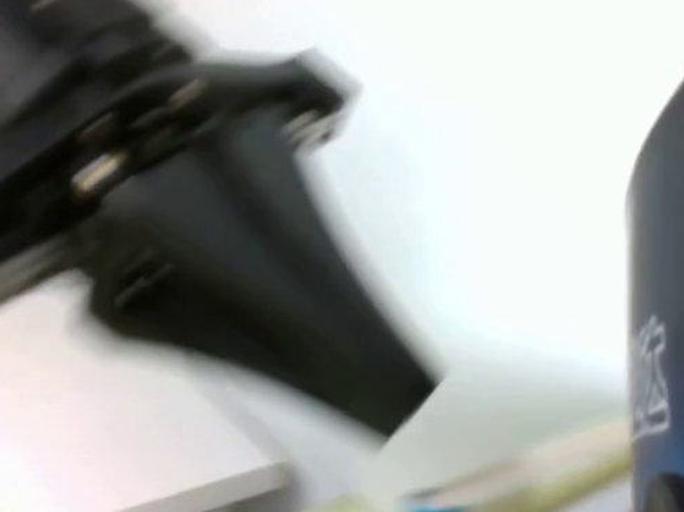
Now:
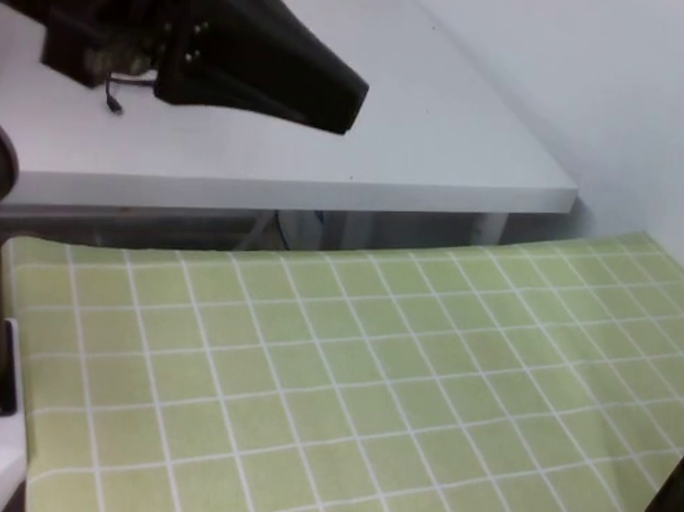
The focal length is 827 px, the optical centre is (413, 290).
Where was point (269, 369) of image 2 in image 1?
out of view
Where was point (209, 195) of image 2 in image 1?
out of view
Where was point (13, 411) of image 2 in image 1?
out of view
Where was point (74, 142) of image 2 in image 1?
out of view
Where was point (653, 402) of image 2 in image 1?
out of view
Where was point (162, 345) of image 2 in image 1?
out of view
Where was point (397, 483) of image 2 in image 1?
out of view
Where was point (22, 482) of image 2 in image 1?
out of view
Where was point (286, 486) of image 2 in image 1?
out of view
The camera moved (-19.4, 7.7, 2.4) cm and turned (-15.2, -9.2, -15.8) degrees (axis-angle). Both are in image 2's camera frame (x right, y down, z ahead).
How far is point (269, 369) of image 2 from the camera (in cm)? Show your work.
Same point in image 1: out of view, so can't triangulate
Estimated depth ≈ 63.5 cm
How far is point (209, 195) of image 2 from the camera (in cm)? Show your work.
Same point in image 1: out of view, so can't triangulate
Estimated depth ≈ 79.4 cm
